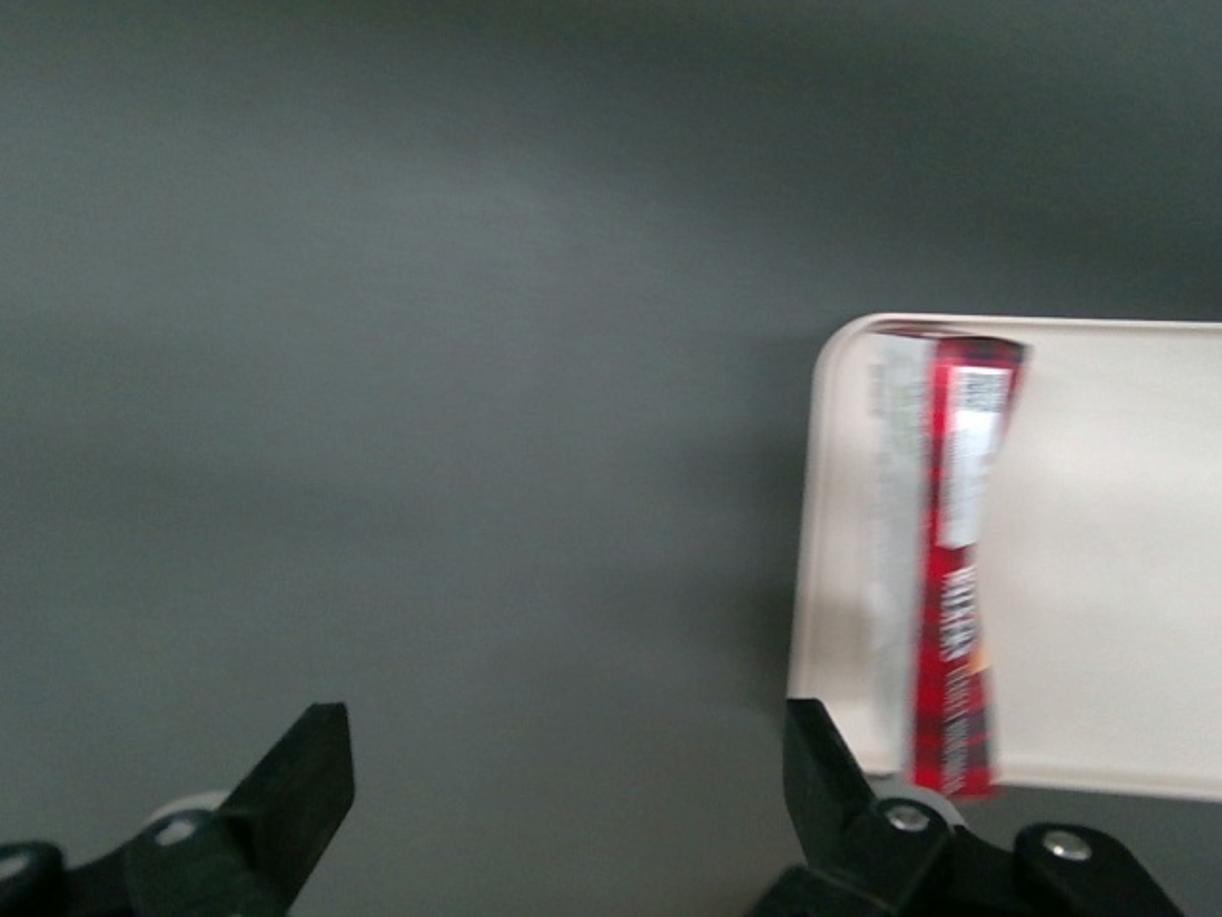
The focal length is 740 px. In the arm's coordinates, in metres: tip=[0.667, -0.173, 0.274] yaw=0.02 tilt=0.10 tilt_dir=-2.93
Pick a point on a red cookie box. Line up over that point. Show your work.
Red cookie box: at (955, 574)
Where the gripper would land: (638, 474)
Offset right in the image ≈ 0.140 m
Offset up in the image ≈ -0.020 m
Image right, in the arm's axes = (cos(yaw), sin(yaw)) = (cos(0.02), sin(0.02)) = (1.000, 0.020)
Image up, in the arm's axes = (-sin(yaw), cos(yaw)) = (-0.020, 1.000)
Move = offset right × image right + offset up × image up = 0.140 × (1.000, 0.020) + (-0.020) × (-0.020, 1.000) = (0.140, -0.017) m
Goal = tip + move = (0.667, -0.173) + (0.140, -0.017) = (0.807, -0.190) m
Distance to move = √(0.140² + (-0.017)²) = 0.141 m
Already lined up (within 0.02 m)? 0.141 ≥ 0.02, so no
